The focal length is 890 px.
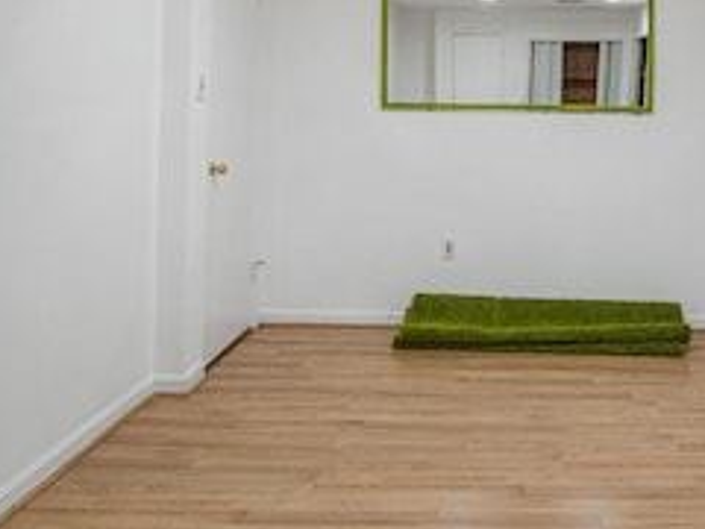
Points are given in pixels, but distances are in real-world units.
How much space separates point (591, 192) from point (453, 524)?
2795mm

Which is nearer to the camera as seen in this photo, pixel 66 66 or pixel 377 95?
pixel 66 66

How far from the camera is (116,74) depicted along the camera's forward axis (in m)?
3.75

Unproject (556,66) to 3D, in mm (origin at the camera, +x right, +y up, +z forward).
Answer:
(1212, 1177, 5048)

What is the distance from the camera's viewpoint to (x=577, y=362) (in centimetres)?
462

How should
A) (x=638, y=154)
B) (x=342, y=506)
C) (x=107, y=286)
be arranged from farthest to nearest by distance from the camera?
(x=638, y=154)
(x=107, y=286)
(x=342, y=506)

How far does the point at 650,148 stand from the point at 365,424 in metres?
2.47

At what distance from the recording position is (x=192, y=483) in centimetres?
335

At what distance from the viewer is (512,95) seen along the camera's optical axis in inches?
202

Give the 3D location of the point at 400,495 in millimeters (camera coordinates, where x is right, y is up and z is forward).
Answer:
(187, -775, 3132)

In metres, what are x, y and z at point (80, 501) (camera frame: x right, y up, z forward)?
(-0.85, -0.76, 3.26)

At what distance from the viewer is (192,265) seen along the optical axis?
4339 millimetres

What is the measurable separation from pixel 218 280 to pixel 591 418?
204cm

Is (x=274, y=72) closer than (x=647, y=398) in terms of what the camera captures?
No

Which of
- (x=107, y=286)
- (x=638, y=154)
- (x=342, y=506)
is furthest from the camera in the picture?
(x=638, y=154)

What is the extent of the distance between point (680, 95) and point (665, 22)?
17.5 inches

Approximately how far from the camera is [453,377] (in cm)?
444

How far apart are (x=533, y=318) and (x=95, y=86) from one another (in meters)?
2.67

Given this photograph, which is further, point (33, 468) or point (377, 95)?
point (377, 95)

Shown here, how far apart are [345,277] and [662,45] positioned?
236 centimetres

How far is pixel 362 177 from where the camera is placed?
5359mm

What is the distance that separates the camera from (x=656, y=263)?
512cm

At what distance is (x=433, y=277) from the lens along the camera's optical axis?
5.38 meters
